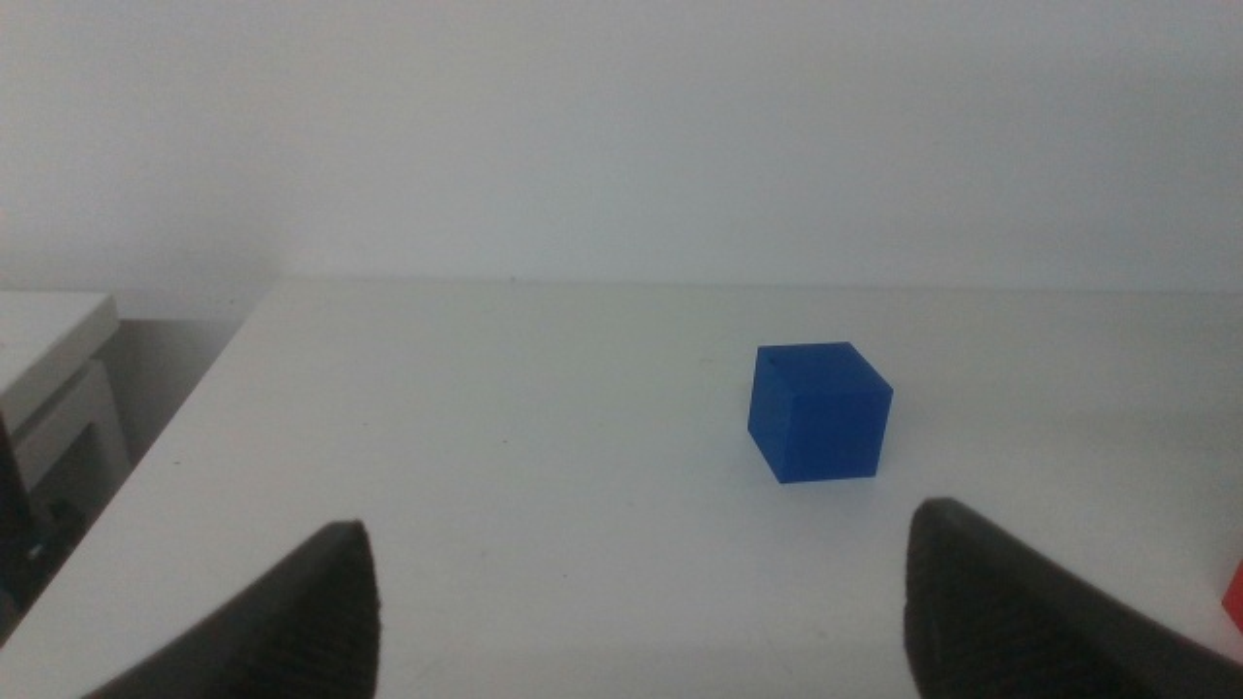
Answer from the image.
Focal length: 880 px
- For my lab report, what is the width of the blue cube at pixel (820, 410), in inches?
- 3.0 inches
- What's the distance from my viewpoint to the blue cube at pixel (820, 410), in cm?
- 42.2 centimetres
